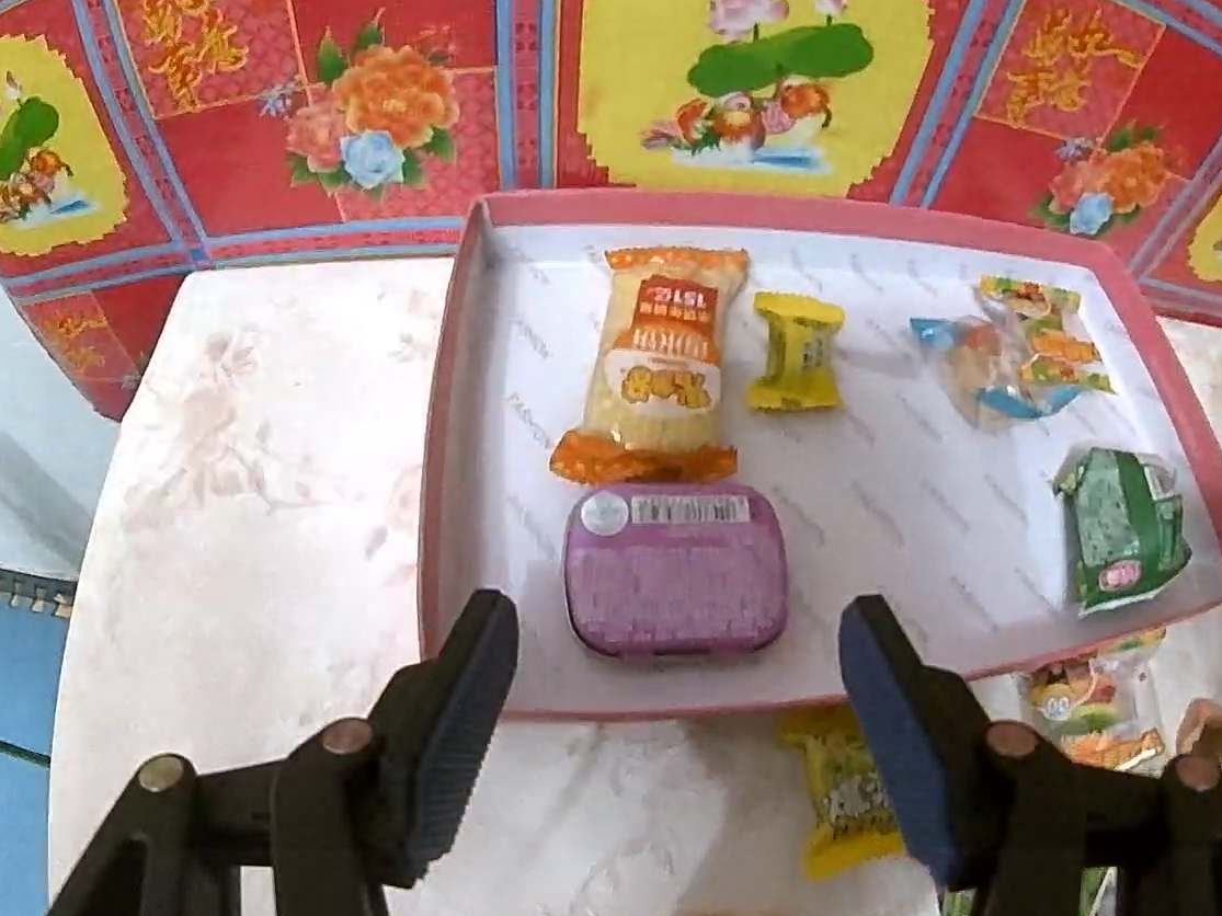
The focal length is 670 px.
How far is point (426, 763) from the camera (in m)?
0.07
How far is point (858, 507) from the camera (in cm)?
20.7
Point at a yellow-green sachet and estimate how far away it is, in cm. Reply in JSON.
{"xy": [843, 790], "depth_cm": 14.4}
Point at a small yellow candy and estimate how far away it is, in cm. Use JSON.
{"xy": [792, 353], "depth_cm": 21.5}
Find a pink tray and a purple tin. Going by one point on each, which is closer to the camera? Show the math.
Pink tray: pixel (1176, 388), depth ≈ 22.6 cm
Purple tin: pixel (675, 567), depth ≈ 17.1 cm
Compare the depths: 17.1 < 22.6
Closer to the camera: purple tin
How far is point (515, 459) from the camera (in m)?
0.20
